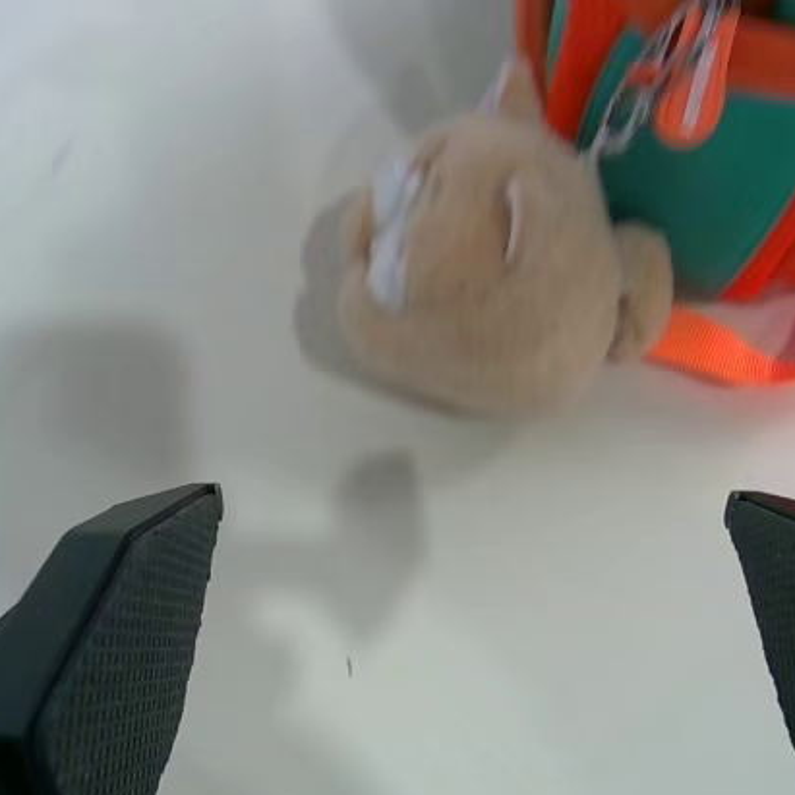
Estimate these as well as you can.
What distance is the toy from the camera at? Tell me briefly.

0.166 metres from the camera.

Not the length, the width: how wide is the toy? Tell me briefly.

Looks like 0.067 metres.

